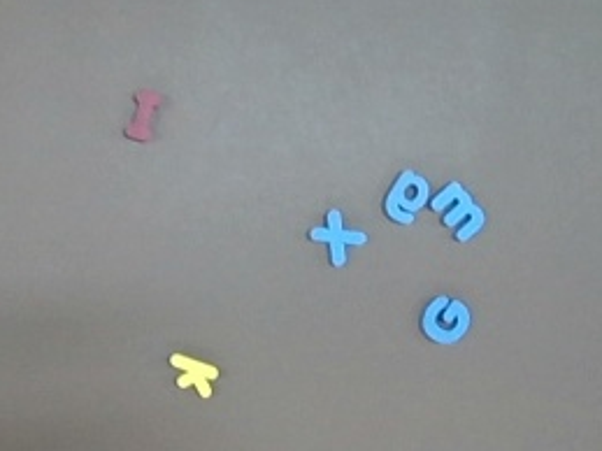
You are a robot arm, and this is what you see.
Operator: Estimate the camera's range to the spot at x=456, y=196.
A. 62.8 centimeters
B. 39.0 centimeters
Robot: A. 62.8 centimeters
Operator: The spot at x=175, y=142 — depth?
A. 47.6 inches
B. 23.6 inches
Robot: B. 23.6 inches
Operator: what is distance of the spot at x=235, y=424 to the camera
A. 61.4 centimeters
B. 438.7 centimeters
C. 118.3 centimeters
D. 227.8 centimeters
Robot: A. 61.4 centimeters
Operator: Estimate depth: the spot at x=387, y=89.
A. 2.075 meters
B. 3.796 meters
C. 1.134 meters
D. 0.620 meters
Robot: D. 0.620 meters
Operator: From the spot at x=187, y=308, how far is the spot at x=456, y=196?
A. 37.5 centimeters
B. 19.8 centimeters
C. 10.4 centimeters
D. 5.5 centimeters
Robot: B. 19.8 centimeters
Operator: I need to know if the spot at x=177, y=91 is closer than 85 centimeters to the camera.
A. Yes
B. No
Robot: A. Yes
